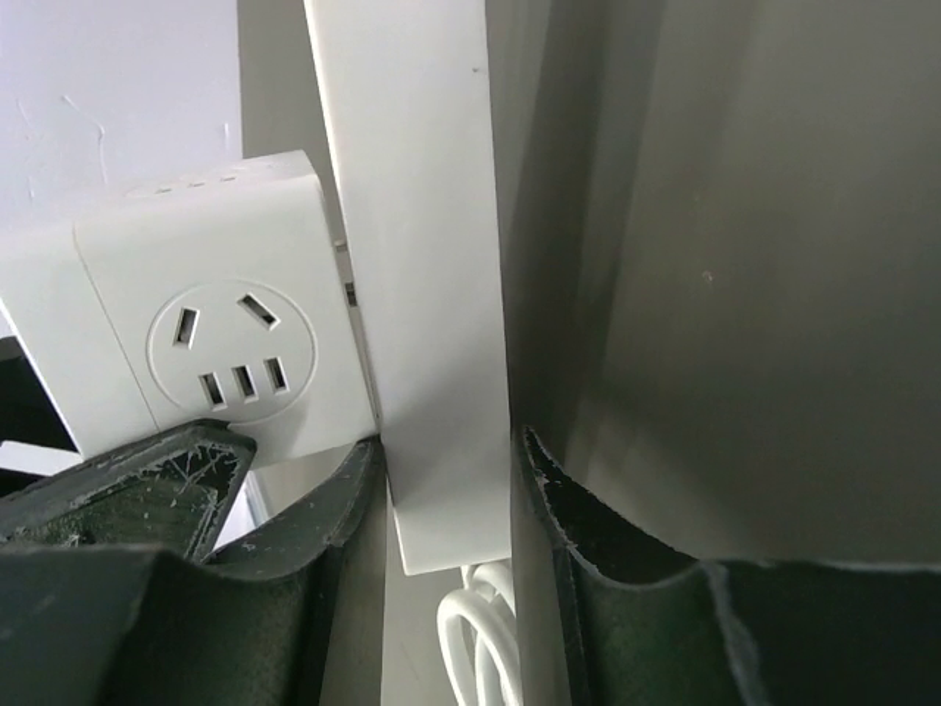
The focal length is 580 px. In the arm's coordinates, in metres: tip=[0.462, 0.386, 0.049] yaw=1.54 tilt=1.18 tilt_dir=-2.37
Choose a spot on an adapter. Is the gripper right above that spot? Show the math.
Adapter: at (171, 302)
Going straight down, the gripper lands at: (456, 436)
Gap right in the image ≈ 0.004 m
Gap up in the image ≈ 0.037 m
Image right, in the arm's axes = (cos(yaw), sin(yaw)) = (cos(1.54), sin(1.54)) = (0.031, 1.000)
Image up, in the arm's axes = (-sin(yaw), cos(yaw)) = (-1.000, 0.031)
Move = gap right × image right + gap up × image up = 0.004 × (0.031, 1.000) + 0.037 × (-1.000, 0.031) = (-0.037, 0.005) m
Goal = tip + move = (0.462, 0.386) + (-0.037, 0.005) = (0.425, 0.391) m
Length of the move = √((-0.037)² + 0.005²) = 0.037 m
Lined up (within 0.02 m)? 0.037 ≥ 0.02, so no
